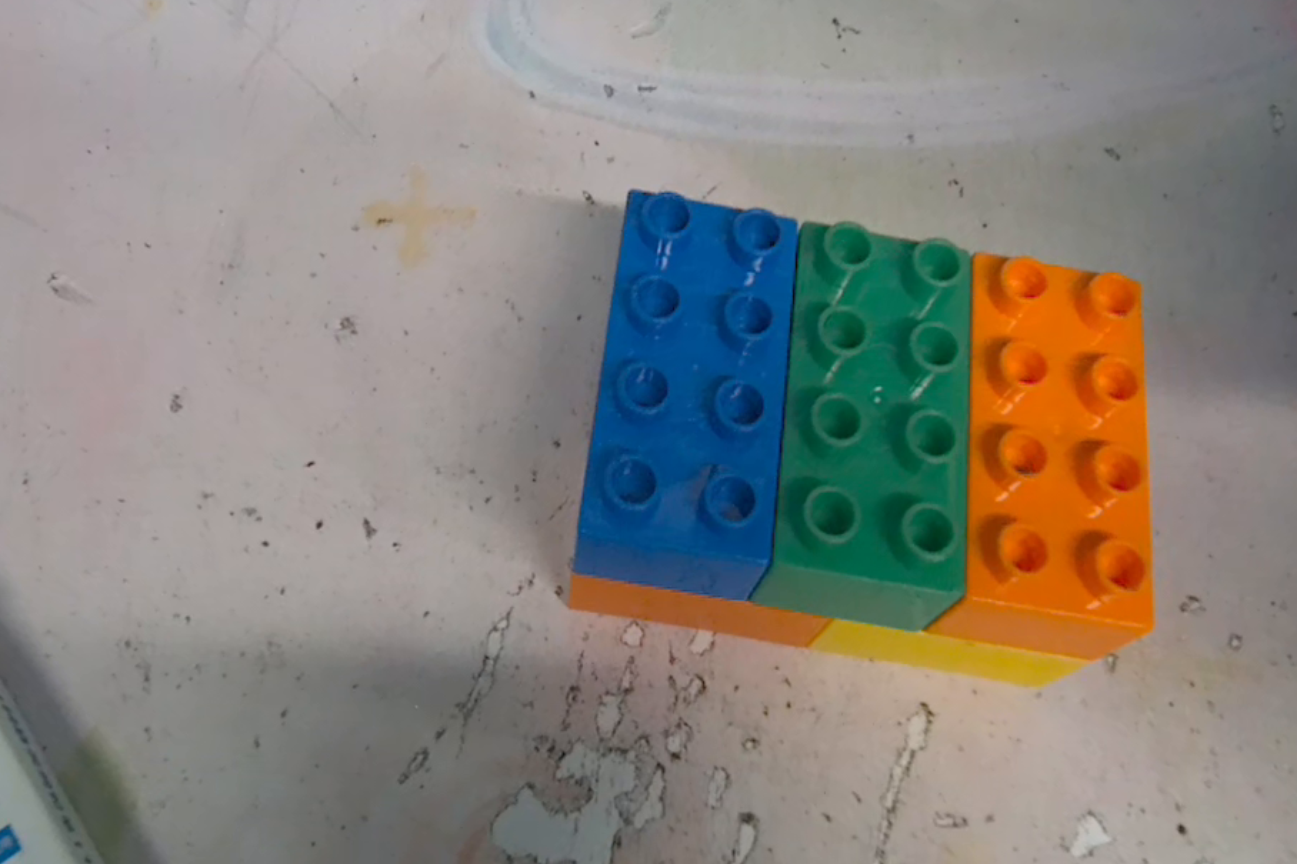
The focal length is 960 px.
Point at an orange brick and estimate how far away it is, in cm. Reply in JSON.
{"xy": [1057, 376], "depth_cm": 17.0}
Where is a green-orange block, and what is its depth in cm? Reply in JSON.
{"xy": [867, 560], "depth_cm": 15.6}
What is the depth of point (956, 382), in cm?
16.8
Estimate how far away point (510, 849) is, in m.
0.176
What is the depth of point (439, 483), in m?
0.197
